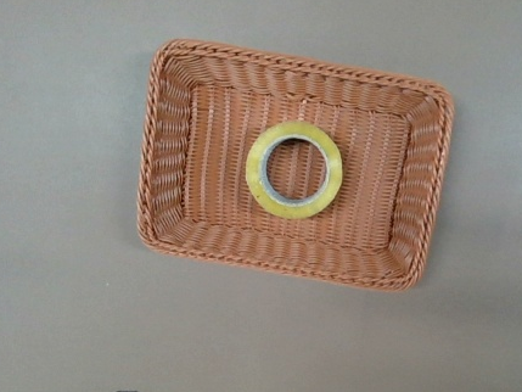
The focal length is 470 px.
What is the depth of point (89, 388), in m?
0.658
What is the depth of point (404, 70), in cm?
58.0
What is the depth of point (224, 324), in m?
0.639
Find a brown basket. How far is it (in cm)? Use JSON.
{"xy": [217, 95], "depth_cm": 58.7}
